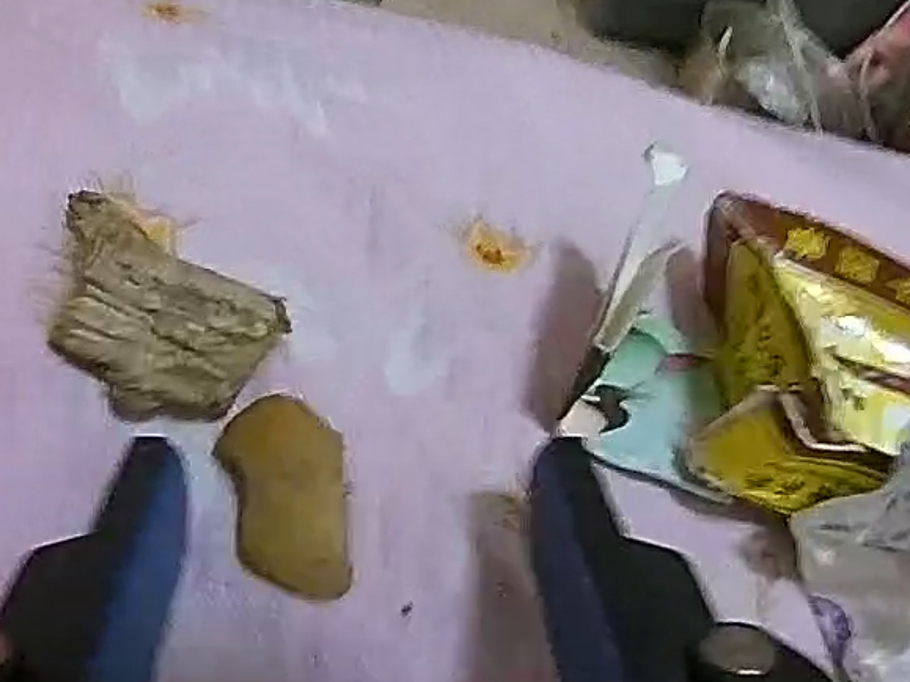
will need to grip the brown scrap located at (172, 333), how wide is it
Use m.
0.03 m
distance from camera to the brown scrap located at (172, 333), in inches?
5 in
